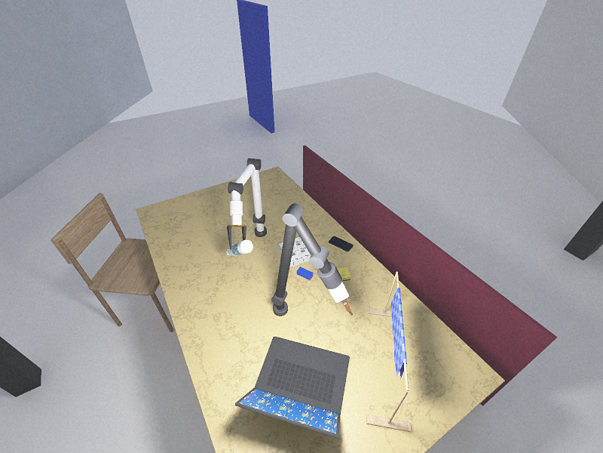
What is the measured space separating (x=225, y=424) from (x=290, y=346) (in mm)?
380

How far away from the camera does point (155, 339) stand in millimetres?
2085

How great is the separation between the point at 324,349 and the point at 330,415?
0.274 m

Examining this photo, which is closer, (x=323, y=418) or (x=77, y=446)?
(x=323, y=418)

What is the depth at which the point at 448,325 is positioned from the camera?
1797mm

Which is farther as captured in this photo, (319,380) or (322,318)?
(322,318)

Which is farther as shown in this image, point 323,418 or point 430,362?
point 430,362

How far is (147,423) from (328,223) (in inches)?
60.66

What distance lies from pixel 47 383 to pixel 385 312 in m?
2.055

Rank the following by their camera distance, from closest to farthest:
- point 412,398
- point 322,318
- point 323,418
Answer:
1. point 323,418
2. point 412,398
3. point 322,318

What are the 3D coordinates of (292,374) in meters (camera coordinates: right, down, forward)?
(-0.039, 0.609, 1.267)

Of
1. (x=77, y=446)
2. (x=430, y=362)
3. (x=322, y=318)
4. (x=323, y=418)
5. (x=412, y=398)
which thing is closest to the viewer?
(x=323, y=418)

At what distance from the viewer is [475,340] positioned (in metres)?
1.661

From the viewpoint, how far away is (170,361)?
77.69 inches

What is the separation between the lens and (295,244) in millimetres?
1798

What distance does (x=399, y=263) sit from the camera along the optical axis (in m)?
1.999

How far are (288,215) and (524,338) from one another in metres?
1.244

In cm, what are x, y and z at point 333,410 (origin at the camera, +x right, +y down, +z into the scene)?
(12.2, 69.7, 116.9)

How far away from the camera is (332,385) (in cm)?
123.6

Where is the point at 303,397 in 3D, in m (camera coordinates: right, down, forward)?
(0.007, 0.667, 1.203)

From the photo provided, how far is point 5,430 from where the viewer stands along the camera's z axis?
5.526 ft

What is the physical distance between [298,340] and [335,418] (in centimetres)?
36.6

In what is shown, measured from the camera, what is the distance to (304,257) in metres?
1.718
